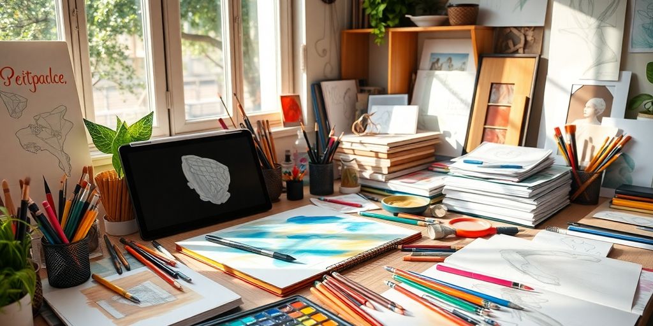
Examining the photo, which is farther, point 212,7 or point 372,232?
point 212,7

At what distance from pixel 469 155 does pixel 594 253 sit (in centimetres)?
59

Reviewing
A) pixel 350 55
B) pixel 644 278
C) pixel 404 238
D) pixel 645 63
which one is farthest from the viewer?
pixel 350 55

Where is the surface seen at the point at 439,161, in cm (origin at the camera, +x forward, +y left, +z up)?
(224, -47, 1)

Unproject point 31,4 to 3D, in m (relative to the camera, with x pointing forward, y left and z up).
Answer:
(1.56, 0.86, 0.46)

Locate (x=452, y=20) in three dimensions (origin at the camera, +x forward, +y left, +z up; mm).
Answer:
(2068, -485, 552)

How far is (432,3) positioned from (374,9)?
25 centimetres

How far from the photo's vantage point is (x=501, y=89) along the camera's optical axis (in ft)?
6.79

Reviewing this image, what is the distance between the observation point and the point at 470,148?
2.13 meters

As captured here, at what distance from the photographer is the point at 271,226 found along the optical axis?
154 cm

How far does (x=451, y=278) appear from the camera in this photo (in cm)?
119

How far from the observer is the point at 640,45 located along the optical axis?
1808 millimetres

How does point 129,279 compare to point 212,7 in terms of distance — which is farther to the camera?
point 212,7

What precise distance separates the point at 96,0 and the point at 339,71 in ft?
3.61

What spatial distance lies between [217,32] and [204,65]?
424 mm

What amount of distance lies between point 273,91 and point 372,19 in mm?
521

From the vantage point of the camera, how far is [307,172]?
7.02 feet

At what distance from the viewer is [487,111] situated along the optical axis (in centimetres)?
210

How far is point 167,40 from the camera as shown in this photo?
6.08 feet

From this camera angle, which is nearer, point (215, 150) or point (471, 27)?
point (215, 150)

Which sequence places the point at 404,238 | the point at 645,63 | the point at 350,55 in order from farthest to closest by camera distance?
the point at 350,55
the point at 645,63
the point at 404,238

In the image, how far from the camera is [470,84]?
7.08ft

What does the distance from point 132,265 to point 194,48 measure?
123cm
